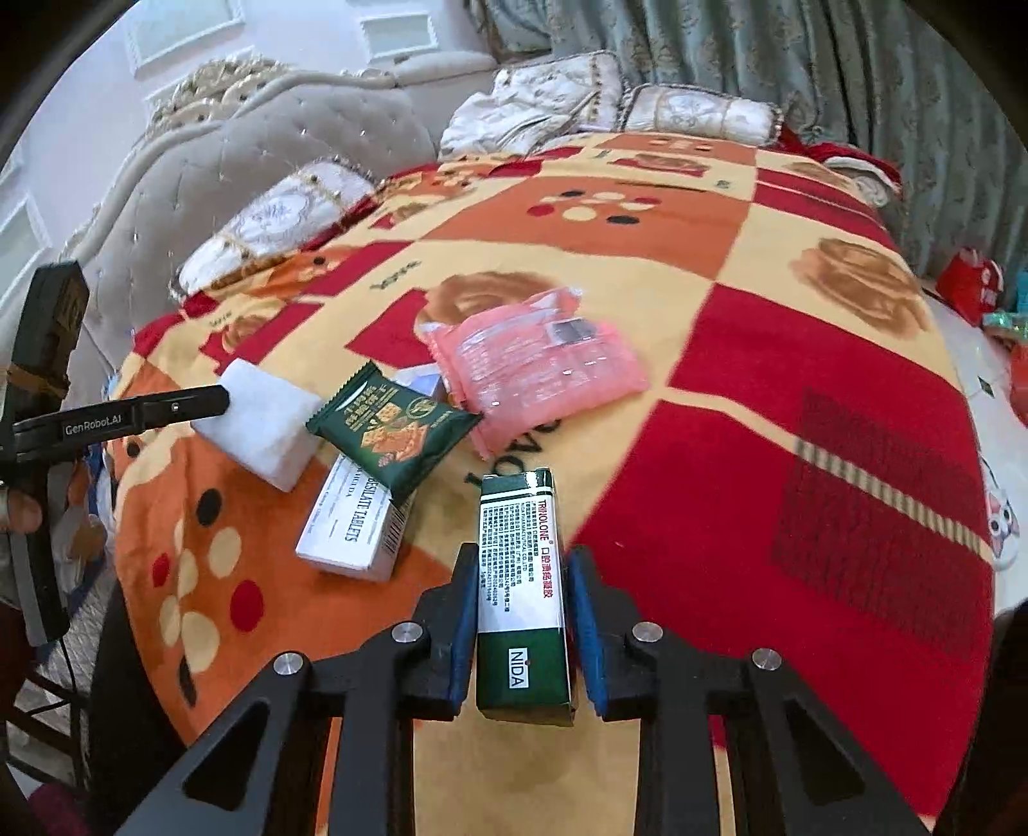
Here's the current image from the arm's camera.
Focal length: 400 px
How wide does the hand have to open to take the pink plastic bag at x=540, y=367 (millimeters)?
62 mm
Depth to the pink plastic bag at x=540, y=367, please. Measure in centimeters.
18.4 cm
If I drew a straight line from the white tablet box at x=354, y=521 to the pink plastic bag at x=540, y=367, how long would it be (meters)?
0.110 m
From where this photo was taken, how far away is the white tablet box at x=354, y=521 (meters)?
0.161 m
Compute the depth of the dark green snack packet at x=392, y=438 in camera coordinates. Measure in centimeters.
16.7 cm
